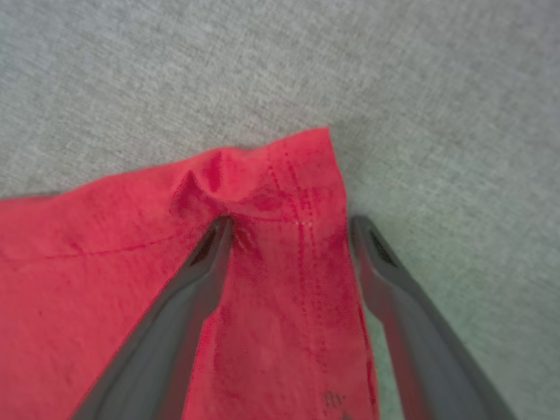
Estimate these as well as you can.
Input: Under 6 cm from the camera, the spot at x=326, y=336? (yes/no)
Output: no
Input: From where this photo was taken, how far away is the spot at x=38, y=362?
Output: 10.3 cm
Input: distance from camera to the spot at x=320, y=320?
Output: 9.8 cm
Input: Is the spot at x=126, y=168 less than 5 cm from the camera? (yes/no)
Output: no
